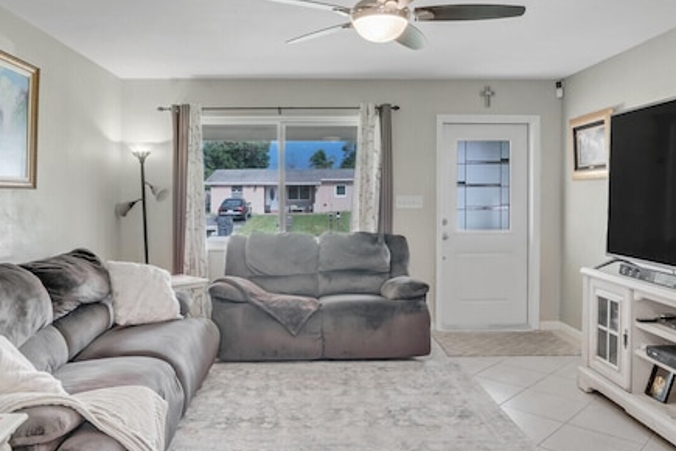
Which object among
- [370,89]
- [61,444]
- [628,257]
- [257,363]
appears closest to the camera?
[61,444]

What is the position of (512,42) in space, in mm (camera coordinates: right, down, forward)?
(1233, -1299, 3852)

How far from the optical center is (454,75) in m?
4.95

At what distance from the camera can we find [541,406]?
11.2 ft

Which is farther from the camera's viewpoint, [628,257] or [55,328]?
[628,257]

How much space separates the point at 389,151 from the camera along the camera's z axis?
5.03 meters

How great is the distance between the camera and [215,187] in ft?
17.1

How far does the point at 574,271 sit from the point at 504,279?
0.63 meters

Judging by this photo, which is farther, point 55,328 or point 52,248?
point 52,248

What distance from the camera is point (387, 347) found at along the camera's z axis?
417 centimetres

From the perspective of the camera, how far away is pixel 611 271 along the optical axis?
3555 millimetres

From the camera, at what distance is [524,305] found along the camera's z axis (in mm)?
5344

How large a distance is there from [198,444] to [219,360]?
4.56ft

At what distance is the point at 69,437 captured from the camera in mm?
1820

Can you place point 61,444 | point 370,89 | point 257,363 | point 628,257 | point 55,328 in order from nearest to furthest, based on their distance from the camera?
point 61,444 → point 55,328 → point 628,257 → point 257,363 → point 370,89

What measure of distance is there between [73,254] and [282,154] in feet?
7.27

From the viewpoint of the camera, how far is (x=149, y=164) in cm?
506

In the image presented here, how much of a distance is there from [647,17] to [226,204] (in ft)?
12.1

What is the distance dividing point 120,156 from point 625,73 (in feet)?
14.1

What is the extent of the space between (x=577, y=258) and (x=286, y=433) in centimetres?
318

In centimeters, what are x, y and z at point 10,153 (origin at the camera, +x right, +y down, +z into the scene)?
(-187, -41, 305)

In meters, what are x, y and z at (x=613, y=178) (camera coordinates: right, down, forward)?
(1.79, -0.31, 3.60)

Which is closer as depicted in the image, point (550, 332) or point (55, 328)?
point (55, 328)
